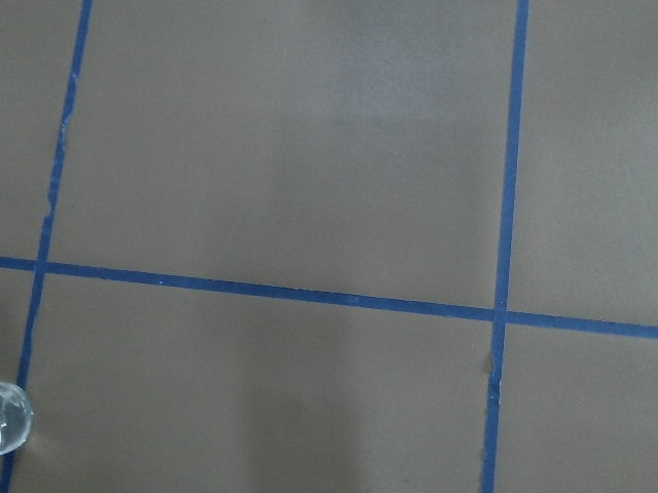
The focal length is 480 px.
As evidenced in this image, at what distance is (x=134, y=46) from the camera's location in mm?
442

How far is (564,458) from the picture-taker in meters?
0.375

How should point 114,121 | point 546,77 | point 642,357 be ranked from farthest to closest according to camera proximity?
1. point 114,121
2. point 546,77
3. point 642,357

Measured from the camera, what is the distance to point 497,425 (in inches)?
15.01

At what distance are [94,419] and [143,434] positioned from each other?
0.046 m

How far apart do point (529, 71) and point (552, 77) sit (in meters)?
0.020

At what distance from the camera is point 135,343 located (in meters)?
0.412

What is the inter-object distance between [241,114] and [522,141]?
246mm

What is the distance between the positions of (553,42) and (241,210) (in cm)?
30.7

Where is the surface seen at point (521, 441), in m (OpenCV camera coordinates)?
(0.153, 0.157, 0.379)

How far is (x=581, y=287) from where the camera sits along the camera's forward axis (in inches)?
15.25

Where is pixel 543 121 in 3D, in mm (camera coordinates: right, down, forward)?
(181, -105, 404)

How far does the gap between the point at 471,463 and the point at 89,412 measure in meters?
0.323

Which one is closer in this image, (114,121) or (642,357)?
(642,357)

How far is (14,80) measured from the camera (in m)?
0.448

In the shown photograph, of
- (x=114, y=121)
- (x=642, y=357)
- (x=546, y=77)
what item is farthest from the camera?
(x=114, y=121)

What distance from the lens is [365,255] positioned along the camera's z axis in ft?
1.326

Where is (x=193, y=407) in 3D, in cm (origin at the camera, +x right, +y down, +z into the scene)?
(-11.5, 13.8, 40.2)

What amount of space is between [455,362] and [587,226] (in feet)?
0.512

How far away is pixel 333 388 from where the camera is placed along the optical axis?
39.5cm

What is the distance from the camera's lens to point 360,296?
1.315 feet

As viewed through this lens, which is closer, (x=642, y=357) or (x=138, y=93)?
(x=642, y=357)

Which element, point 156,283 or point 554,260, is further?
point 156,283
